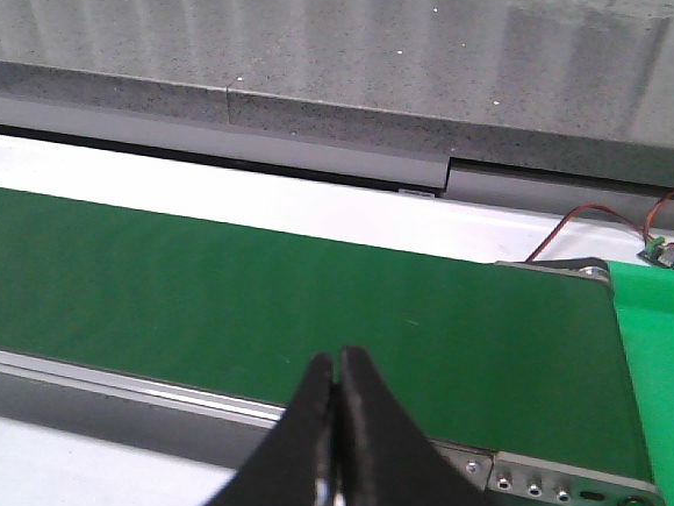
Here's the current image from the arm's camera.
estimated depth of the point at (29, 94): 62.1 cm.
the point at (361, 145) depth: 58.5 cm.
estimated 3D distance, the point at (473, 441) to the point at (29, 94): 58.3 cm.
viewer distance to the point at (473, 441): 29.8 cm.
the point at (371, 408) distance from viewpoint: 8.9 cm.
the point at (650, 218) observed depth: 54.9 cm.
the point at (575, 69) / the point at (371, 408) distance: 65.0 cm.
